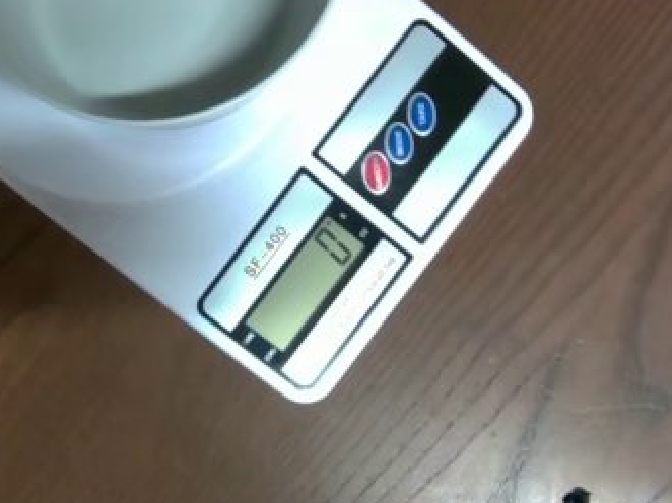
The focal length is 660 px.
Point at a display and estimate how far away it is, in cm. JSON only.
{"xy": [331, 250], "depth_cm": 25.3}
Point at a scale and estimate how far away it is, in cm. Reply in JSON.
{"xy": [277, 211], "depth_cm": 25.0}
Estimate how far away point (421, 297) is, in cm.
27.1
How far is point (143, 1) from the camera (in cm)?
23.1
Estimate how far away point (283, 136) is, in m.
0.249
